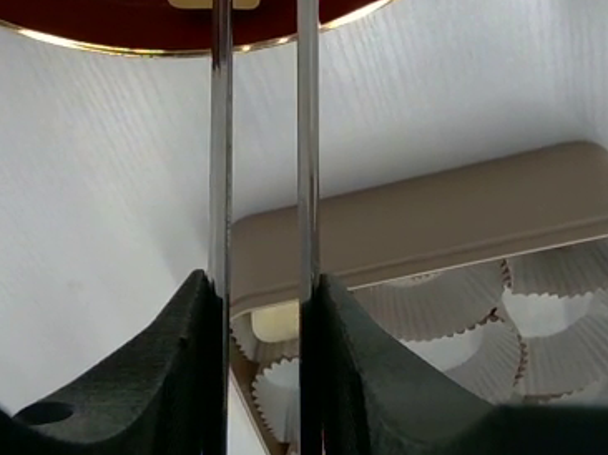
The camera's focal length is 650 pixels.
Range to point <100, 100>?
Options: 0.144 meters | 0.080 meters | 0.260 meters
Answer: 0.260 meters
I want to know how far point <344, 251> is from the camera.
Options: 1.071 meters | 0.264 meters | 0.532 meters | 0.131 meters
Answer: 0.264 meters
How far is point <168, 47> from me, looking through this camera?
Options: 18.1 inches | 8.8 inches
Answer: 8.8 inches
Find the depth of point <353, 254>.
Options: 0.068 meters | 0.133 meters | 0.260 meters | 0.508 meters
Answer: 0.260 meters
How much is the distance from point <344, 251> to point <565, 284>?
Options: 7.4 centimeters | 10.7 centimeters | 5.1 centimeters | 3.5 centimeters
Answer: 10.7 centimeters
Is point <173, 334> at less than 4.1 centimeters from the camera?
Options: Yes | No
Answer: No
